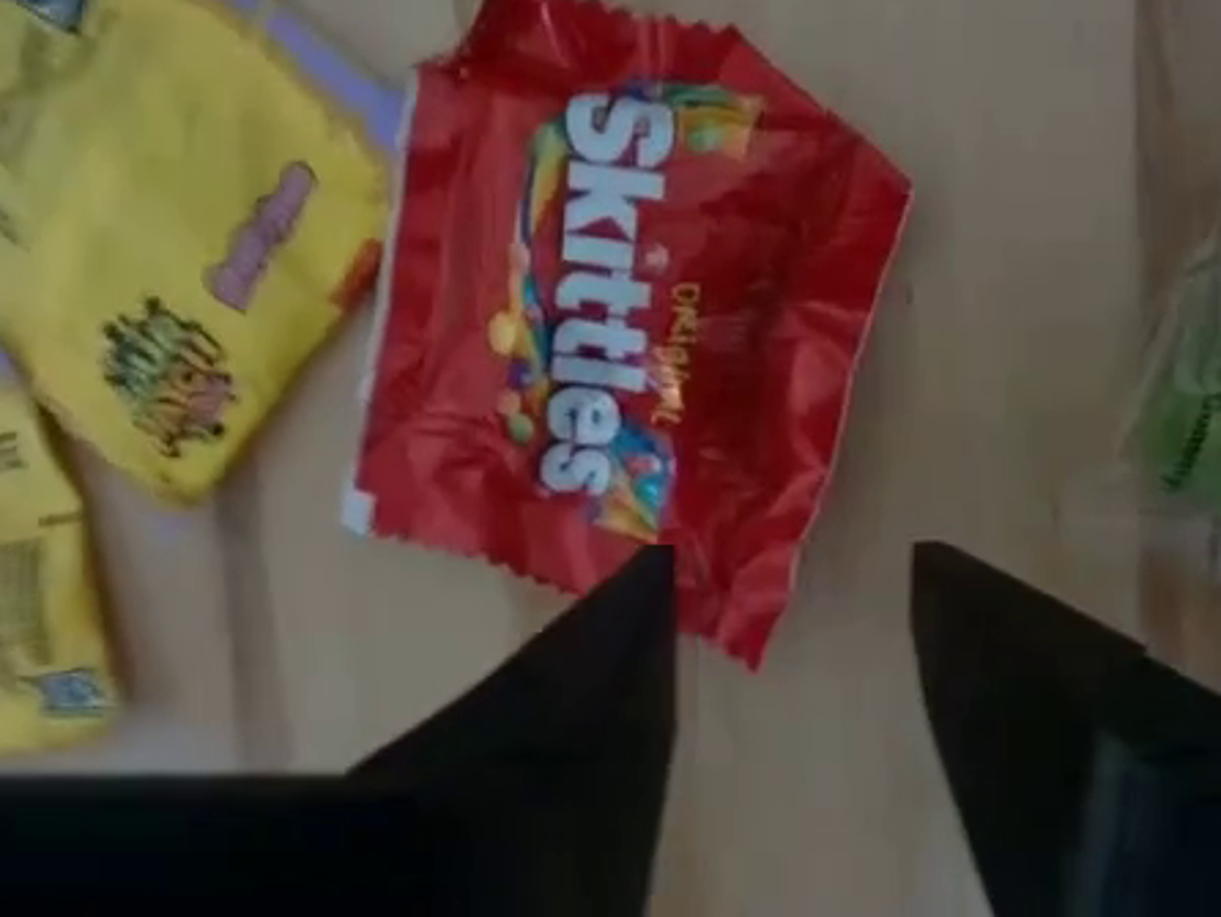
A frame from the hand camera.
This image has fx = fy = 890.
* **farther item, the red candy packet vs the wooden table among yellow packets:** The wooden table among yellow packets.
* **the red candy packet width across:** 6.6cm.
